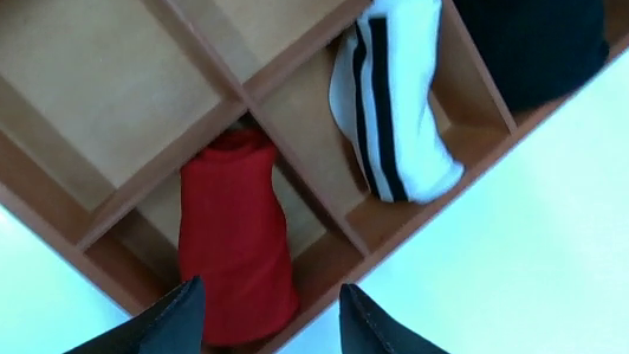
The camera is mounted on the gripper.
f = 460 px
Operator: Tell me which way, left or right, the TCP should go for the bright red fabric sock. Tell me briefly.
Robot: It's left for the bright red fabric sock.
